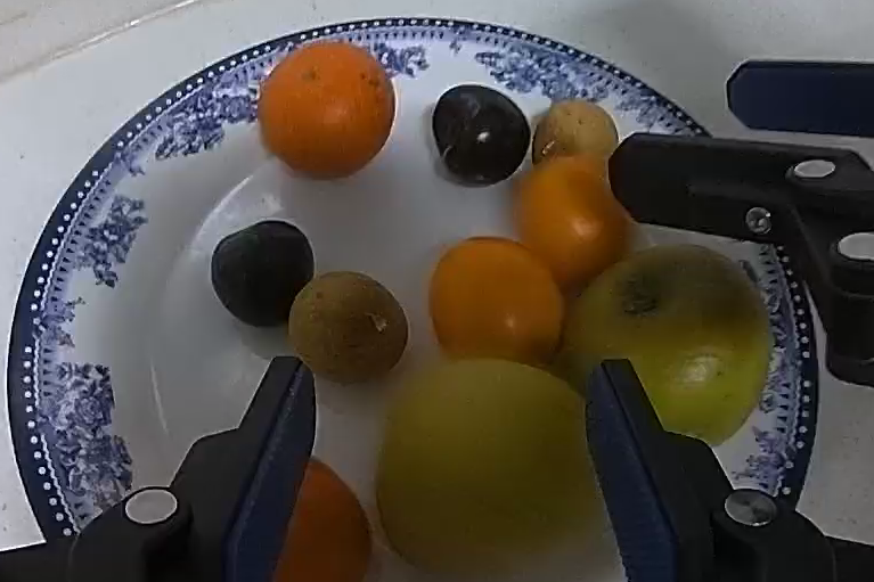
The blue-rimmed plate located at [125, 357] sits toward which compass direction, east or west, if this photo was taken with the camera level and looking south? east
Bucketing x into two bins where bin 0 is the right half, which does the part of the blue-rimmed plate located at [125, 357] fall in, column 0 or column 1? column 1
